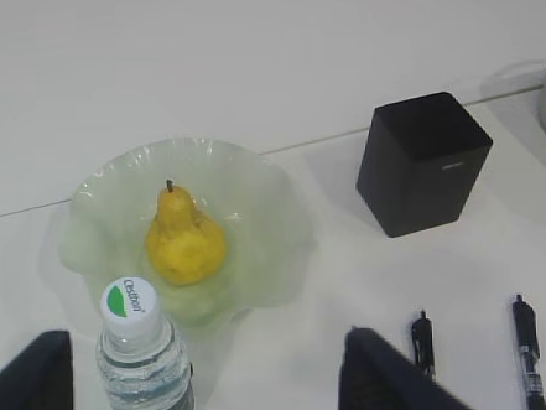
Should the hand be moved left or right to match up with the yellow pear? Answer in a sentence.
To line up with the yellow pear, the gripper must shift left.
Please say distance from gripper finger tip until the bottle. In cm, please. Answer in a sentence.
From the end effector fingertips to the bottle it is 24.0 centimetres.
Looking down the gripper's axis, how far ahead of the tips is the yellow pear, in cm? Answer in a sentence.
To be level with the yellow pear, the gripper must still advance 36.5 centimetres.
